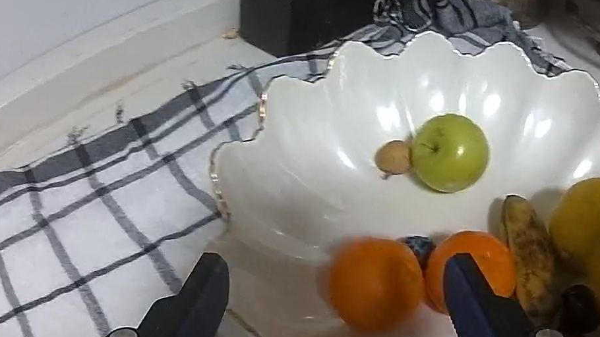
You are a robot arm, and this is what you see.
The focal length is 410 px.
To bring the green apple toward the lemon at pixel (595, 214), should the gripper drag it rightward in the image? Yes
To put a marker next to the lemon on the side farthest from the green apple, should it go on the left or right of the lemon in the photo? Right
